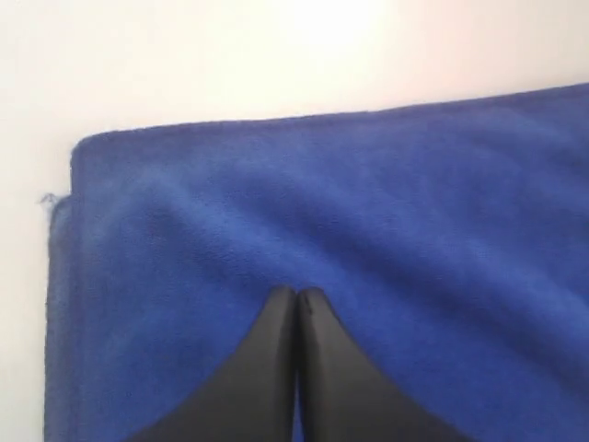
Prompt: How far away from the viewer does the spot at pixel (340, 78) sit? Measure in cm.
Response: 24.7 cm

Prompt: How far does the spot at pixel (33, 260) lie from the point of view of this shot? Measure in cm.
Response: 23.5 cm

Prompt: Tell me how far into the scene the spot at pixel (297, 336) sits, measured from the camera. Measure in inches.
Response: 3.9 in

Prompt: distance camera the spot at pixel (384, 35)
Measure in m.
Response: 0.251 m

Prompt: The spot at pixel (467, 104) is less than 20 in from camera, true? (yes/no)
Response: yes

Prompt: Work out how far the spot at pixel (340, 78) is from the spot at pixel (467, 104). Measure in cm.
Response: 6.7 cm

